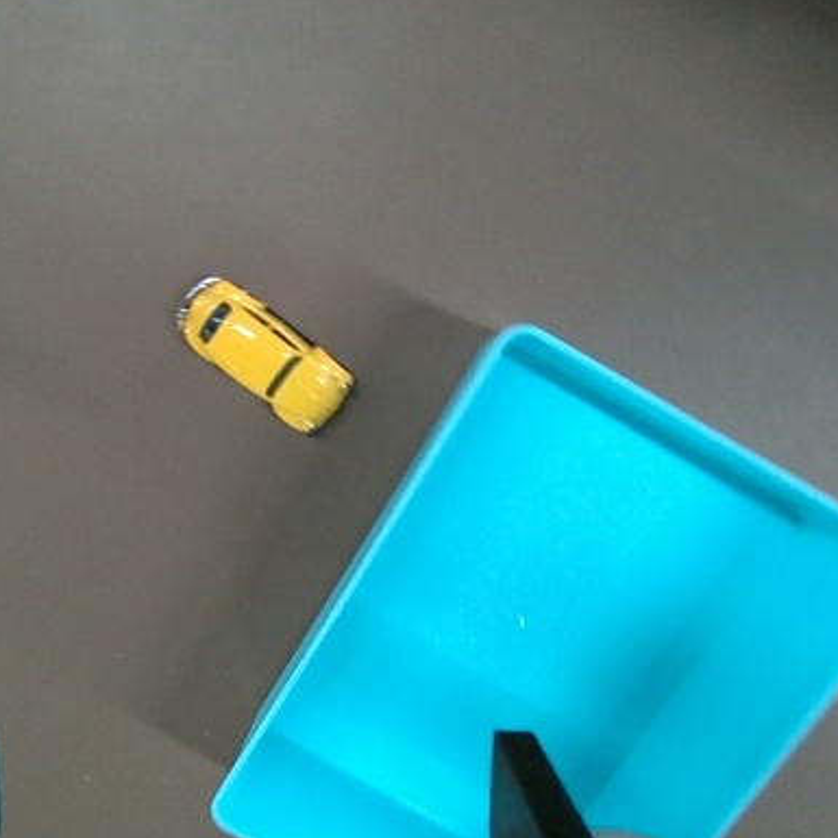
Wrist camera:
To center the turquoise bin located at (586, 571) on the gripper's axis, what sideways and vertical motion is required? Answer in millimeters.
187 mm to the right, 61 mm down
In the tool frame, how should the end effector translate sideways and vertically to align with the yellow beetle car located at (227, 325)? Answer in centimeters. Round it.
3 cm to the left, 9 cm up
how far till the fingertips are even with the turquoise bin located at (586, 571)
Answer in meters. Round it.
Around 0.35 m
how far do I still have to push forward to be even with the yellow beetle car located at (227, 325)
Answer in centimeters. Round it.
Around 33 cm
